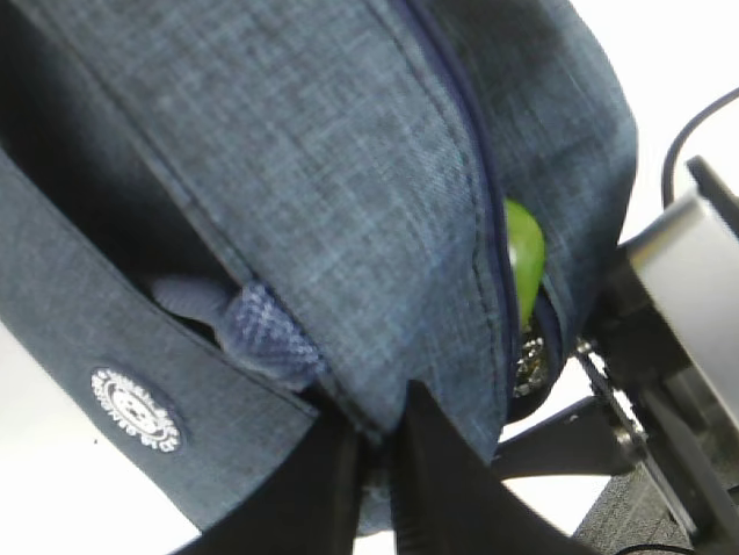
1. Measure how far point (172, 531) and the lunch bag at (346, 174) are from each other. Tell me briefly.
As the crow flies, point (172, 531) to the lunch bag at (346, 174) is 20.1 centimetres.
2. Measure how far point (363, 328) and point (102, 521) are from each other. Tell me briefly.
As the crow flies, point (363, 328) to point (102, 521) is 19.1 centimetres.
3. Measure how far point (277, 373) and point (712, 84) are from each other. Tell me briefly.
As the crow flies, point (277, 373) to point (712, 84) is 47.1 centimetres.
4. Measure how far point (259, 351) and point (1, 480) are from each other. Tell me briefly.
As the crow flies, point (259, 351) to point (1, 480) is 18.9 centimetres.
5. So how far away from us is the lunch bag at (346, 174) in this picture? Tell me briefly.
The distance from the camera to the lunch bag at (346, 174) is 9.6 centimetres.
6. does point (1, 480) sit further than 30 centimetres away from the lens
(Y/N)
N
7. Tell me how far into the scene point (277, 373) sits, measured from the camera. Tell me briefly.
The depth of point (277, 373) is 9.5 centimetres.
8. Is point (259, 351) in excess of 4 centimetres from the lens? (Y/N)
Y
